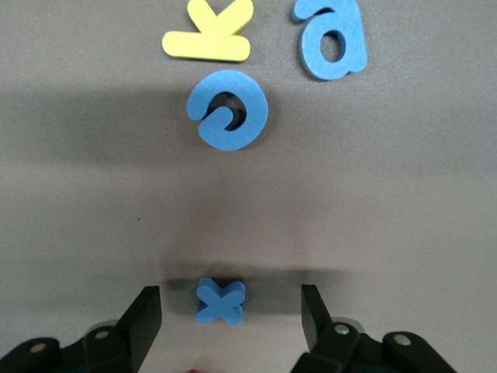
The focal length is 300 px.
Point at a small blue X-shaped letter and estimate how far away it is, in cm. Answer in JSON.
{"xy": [220, 302], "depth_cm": 14.8}
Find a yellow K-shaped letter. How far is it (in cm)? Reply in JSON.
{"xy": [216, 42], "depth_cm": 11.4}
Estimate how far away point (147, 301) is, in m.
0.136
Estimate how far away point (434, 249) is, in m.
0.147
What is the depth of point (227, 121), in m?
0.123
